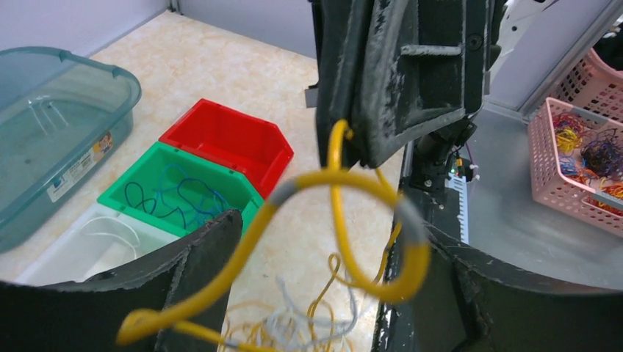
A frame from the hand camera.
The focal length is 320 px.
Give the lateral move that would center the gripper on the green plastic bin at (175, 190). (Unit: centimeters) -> 22 centimeters left
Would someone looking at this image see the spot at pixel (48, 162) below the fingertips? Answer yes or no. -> No
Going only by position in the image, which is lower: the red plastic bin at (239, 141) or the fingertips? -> The fingertips
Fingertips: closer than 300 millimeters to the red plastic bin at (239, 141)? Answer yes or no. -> No
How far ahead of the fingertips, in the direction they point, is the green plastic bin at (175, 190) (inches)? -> Roughly 9 inches
